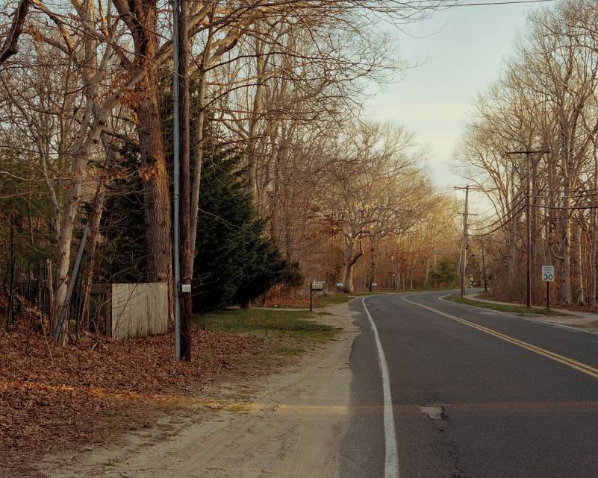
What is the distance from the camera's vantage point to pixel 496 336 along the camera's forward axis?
69.2 ft

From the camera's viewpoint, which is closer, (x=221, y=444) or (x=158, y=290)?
(x=221, y=444)

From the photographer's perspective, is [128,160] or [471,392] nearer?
[471,392]

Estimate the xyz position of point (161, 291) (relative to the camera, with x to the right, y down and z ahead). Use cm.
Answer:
(-339, 130, 1828)

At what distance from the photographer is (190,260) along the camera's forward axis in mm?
14372

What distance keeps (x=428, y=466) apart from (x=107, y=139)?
15.7 m

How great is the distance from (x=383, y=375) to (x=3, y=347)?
21.7ft

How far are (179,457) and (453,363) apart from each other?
8603 millimetres

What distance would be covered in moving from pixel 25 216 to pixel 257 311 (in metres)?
14.6

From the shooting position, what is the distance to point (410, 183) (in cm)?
6603

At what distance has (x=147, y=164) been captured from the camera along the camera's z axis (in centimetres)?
1719

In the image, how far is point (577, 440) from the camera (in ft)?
25.1

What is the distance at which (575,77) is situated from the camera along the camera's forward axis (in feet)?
145

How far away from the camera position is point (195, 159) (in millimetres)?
22270

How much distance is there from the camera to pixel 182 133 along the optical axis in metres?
13.6

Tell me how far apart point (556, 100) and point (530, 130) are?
5.32 metres

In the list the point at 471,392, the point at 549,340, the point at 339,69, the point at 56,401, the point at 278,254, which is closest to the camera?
the point at 56,401

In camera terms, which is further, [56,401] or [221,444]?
[56,401]

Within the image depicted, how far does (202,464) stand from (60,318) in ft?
25.4

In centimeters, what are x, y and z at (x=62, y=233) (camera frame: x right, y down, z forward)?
(-428, -9, 1345)

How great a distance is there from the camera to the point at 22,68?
54.1 ft

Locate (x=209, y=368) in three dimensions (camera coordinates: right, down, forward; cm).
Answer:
(-164, 237, 1351)

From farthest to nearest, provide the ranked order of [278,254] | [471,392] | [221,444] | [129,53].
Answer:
[278,254]
[129,53]
[471,392]
[221,444]
